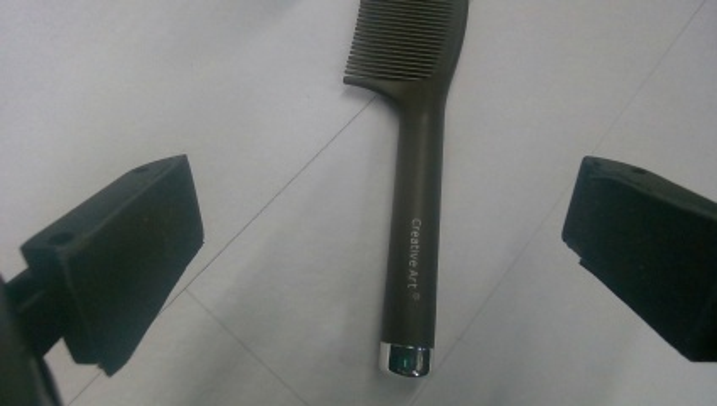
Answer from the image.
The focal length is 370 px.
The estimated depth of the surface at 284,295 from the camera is 14.2 cm.
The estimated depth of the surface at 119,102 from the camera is 15.3 cm.
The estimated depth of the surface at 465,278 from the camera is 15.0 cm.
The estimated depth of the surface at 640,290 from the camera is 7.4 cm.
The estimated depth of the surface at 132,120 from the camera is 15.2 cm.
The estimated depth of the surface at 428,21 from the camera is 16.6 cm.
